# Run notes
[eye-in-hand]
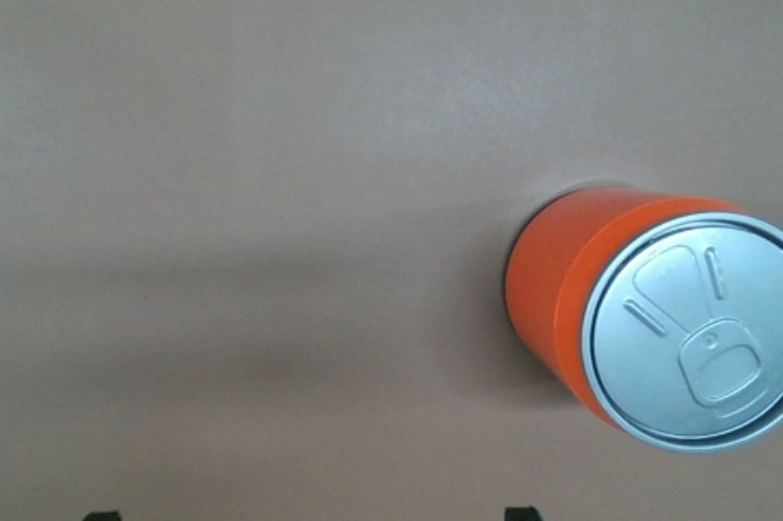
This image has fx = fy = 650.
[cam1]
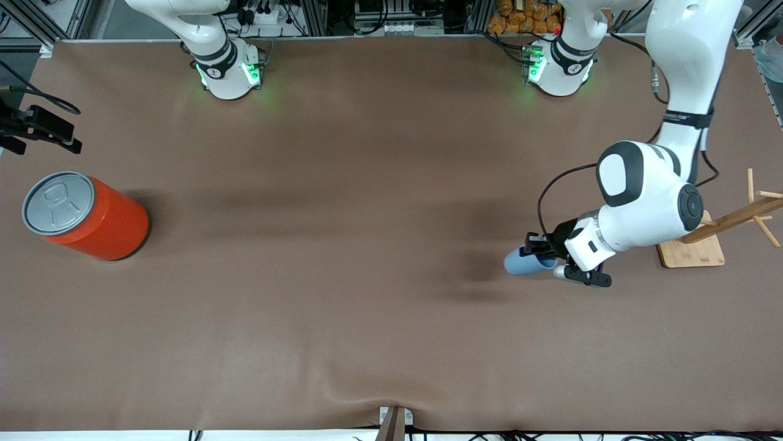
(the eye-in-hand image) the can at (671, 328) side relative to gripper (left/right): right
